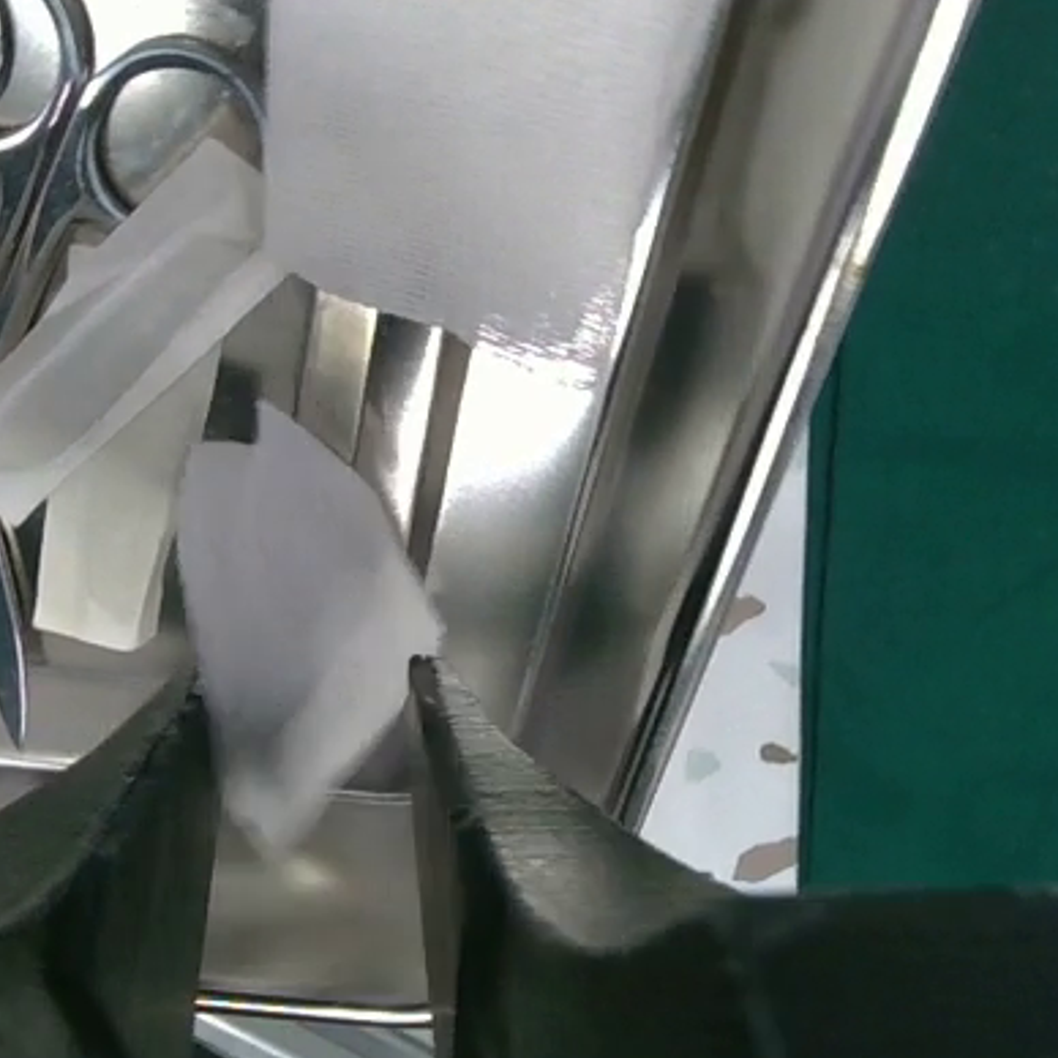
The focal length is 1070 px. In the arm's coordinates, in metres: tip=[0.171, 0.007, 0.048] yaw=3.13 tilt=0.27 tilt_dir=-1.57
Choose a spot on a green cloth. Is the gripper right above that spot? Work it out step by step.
Green cloth: pixel (1018, 672)
Spot straight below the gripper: (320, 647)
Gap right in the picture ≈ 0.129 m
Gap up in the picture ≈ -0.034 m
Picture right, in the arm's axes = (cos(yaw), sin(yaw)) = (cos(3.13), sin(3.13)) = (-1.000, 0.012)
Picture up, in the arm's axes = (-sin(yaw), cos(yaw)) = (-0.012, -1.000)
Move = gap right · picture right + gap up · picture up = 0.129 · (-1.000, 0.012) + (-0.034) · (-0.012, -1.000) = (-0.129, 0.036) m
New position = tip + move = (0.171, 0.007) + (-0.129, 0.036) = (0.042, 0.043) m
Distance to move = √((-0.129)² + 0.036²) = 0.134 m
Lined up (within 0.02 m)? 0.134 ≥ 0.02, so no
